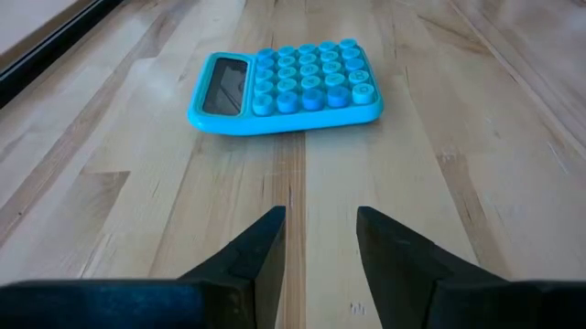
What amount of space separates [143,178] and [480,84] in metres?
0.294

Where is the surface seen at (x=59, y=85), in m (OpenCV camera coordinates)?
(-0.281, -0.098, 0.348)

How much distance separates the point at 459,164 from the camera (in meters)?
0.204

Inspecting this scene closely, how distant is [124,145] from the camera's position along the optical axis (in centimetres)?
25.8

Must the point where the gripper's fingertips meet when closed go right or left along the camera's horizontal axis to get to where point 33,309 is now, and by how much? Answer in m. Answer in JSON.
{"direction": "left", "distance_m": 0.042}

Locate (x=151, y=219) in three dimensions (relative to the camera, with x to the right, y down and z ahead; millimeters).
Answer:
(-98, 36, 201)

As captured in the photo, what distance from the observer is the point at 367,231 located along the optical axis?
0.302 ft

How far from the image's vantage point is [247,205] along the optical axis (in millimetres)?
200

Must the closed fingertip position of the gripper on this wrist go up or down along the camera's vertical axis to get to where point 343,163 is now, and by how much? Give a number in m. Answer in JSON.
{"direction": "up", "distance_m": 0.022}

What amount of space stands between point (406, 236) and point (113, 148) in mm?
262

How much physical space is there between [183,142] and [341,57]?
0.507 feet

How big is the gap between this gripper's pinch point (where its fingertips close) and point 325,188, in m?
0.094

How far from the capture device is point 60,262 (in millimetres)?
186

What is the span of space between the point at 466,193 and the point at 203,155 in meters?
0.191

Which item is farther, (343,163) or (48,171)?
(48,171)

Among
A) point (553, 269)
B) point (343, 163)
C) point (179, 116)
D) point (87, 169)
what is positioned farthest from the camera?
point (179, 116)

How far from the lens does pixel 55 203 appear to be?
0.222 m

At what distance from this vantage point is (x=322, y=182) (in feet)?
0.677

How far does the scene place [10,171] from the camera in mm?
252

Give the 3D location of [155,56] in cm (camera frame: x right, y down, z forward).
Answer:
(-17.6, -14.0, 36.9)

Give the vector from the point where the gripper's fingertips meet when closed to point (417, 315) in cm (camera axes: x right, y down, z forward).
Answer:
(1.6, 1.3, -4.6)

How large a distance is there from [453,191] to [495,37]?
0.222 meters

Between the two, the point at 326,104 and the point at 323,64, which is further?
the point at 323,64

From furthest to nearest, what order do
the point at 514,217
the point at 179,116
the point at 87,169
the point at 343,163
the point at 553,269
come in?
the point at 179,116 > the point at 87,169 > the point at 343,163 > the point at 514,217 > the point at 553,269

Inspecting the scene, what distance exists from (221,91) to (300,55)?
0.079 metres

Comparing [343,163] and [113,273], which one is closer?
[113,273]

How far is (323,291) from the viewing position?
15.8 centimetres
